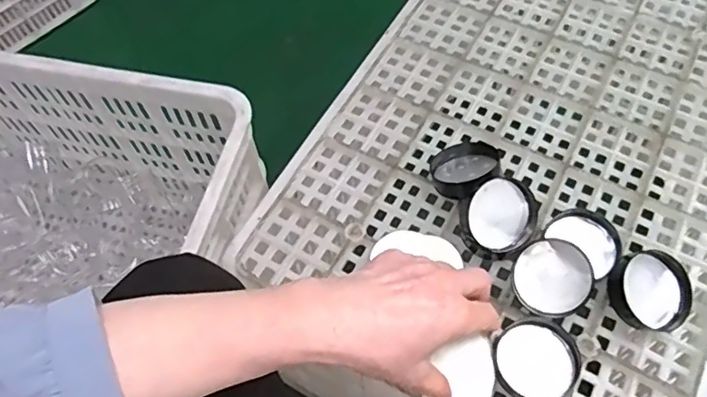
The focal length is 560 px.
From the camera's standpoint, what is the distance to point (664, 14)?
2.085 ft

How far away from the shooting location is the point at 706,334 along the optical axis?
0.457 meters

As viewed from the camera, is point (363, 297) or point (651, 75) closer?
point (363, 297)

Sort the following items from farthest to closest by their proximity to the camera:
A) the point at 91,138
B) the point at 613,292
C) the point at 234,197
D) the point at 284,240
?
1. the point at 91,138
2. the point at 234,197
3. the point at 284,240
4. the point at 613,292

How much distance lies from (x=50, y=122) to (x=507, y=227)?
65.5cm

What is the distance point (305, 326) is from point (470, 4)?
1.543ft

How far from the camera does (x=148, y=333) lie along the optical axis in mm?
341

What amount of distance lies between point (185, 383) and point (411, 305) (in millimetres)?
149

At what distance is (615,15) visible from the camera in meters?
0.641

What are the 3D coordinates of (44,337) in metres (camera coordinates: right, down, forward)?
(-0.180, 0.081, 0.330)

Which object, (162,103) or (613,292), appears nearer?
(613,292)

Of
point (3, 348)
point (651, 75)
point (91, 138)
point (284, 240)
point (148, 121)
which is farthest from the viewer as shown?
point (91, 138)

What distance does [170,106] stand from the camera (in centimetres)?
70.1

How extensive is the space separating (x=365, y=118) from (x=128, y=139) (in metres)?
0.385

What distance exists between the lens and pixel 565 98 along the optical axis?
1.928ft

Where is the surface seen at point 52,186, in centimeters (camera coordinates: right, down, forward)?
(-48.0, -2.0, 89.9)

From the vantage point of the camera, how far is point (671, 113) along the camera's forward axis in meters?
0.570

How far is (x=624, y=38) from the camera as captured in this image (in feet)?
2.038

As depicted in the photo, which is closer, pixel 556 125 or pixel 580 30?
pixel 556 125

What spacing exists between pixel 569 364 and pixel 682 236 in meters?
0.172

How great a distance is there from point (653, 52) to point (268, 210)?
44.5 centimetres

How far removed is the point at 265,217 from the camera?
53.6 cm

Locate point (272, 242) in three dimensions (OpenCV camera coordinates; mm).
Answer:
(-76, 41, 528)
